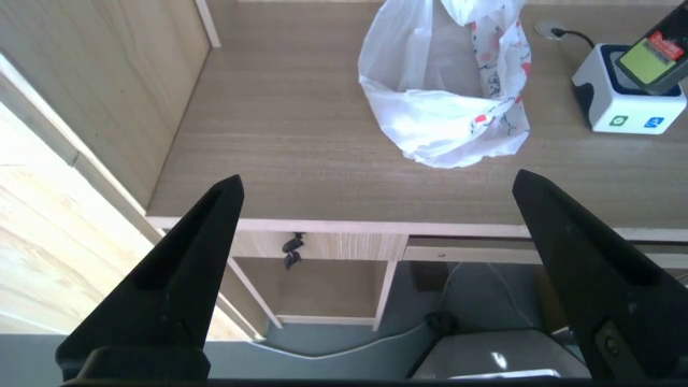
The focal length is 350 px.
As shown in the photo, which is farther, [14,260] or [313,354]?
[313,354]

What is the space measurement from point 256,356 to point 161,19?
34.83 inches

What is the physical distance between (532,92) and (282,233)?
1.420ft

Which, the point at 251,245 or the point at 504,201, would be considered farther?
the point at 251,245

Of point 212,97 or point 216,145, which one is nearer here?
point 216,145

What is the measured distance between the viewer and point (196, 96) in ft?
1.736

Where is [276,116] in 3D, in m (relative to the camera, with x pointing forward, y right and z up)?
(0.508, -0.102, 0.121)

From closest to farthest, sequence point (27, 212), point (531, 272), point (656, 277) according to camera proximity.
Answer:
1. point (656, 277)
2. point (27, 212)
3. point (531, 272)

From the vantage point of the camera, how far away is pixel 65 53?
294 millimetres

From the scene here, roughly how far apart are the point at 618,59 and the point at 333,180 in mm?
405

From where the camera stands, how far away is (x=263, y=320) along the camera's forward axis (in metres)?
1.009

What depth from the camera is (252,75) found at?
21.92 inches

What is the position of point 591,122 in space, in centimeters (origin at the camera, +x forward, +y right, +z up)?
(49.2, 34.2, 11.0)

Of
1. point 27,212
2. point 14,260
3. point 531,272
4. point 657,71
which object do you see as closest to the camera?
point 27,212

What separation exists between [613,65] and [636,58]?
1.43 inches

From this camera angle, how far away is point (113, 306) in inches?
2.97

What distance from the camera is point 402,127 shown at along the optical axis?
1.418ft

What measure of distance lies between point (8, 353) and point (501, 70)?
58.66 inches

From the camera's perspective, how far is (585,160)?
18.49 inches

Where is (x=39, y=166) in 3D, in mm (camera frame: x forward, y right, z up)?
(309, -274, 31)

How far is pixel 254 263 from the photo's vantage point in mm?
749

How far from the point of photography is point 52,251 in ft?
1.535

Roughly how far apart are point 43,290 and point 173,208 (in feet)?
1.400
